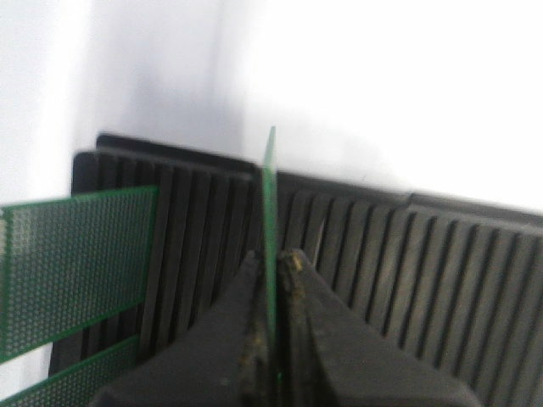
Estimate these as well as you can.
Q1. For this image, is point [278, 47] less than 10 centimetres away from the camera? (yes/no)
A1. no

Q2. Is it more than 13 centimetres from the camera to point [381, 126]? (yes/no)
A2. yes

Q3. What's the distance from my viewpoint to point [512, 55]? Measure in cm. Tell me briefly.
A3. It's 22 centimetres away.

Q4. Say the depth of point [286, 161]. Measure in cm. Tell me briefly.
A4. Point [286, 161] sits about 23 centimetres away.

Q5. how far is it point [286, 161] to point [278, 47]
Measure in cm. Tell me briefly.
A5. roughly 6 centimetres

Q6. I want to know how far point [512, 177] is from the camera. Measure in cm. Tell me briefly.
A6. 22 centimetres or so.

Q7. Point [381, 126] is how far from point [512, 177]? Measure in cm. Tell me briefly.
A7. 7 centimetres

